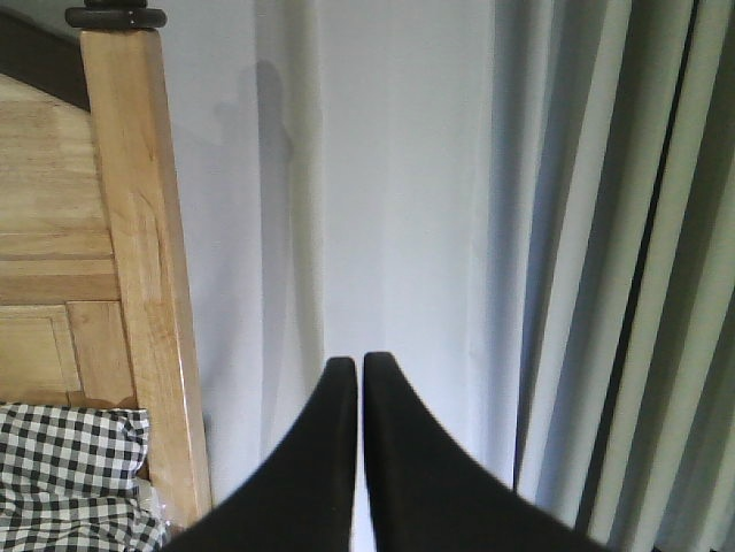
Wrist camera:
When the spot at pixel x=30, y=171 and the spot at pixel x=164, y=495 are compared by camera distance, the farther is the spot at pixel x=164, y=495.
From the viewpoint of this photo, the spot at pixel x=67, y=451 is 67.9cm away.
The z-distance from the camera to the spot at pixel x=271, y=61 is 70.6cm.
Looking through the camera, the spot at pixel x=269, y=91 is about 71.9cm away.
The vector from the spot at pixel x=67, y=451 to the spot at pixel x=30, y=171 has a length of 32.8cm.
The range from the camera to the spot at pixel x=551, y=39 is 74.6cm.
The spot at pixel x=570, y=35 is at a depth of 77.5cm.
The distance from the spot at pixel x=269, y=91 to the spot at pixel x=164, y=495 is 53.6cm.
